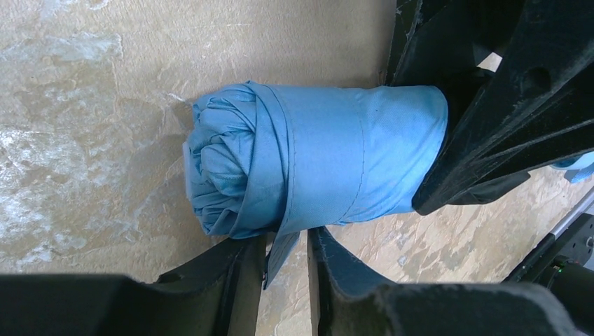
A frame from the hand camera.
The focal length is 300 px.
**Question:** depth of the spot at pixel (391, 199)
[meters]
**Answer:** 0.120

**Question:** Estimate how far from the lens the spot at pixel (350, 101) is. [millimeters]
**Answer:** 112

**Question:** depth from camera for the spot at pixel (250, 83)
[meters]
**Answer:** 0.105

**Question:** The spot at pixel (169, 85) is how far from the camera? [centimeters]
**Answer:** 11.7

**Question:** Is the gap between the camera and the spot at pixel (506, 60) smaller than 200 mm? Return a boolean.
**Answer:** True

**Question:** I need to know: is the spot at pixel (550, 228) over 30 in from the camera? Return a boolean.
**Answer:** False

